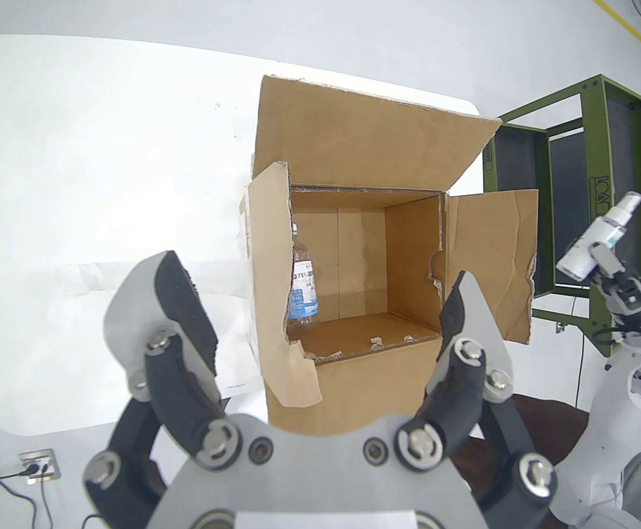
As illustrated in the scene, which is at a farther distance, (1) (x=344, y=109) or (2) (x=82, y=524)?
(2) (x=82, y=524)

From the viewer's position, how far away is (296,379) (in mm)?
252

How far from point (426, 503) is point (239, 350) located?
469 mm

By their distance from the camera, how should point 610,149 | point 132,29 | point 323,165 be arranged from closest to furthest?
point 323,165, point 610,149, point 132,29

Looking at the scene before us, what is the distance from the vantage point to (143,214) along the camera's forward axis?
0.409 meters

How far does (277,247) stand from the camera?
229 mm

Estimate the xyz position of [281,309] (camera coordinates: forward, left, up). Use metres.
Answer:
(0.229, 0.033, -0.038)

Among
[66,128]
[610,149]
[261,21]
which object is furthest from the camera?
[261,21]

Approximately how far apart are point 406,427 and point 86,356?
19.89 inches

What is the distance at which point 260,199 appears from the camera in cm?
25.4

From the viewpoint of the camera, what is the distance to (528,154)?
100.7 cm

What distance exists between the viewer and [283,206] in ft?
0.733

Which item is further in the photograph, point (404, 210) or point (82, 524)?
point (82, 524)

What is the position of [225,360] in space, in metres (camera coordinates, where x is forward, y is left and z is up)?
(0.471, 0.167, -0.169)

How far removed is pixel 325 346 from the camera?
0.404 meters

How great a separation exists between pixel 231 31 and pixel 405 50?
83.6cm

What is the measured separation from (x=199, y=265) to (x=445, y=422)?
1.463ft

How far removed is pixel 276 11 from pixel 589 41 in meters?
2.814

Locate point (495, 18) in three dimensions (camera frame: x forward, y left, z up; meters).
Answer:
(1.506, -1.083, 1.515)

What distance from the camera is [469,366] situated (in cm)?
8.1

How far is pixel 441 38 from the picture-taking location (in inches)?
53.11

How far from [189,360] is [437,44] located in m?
1.853

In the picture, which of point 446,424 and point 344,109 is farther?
point 344,109
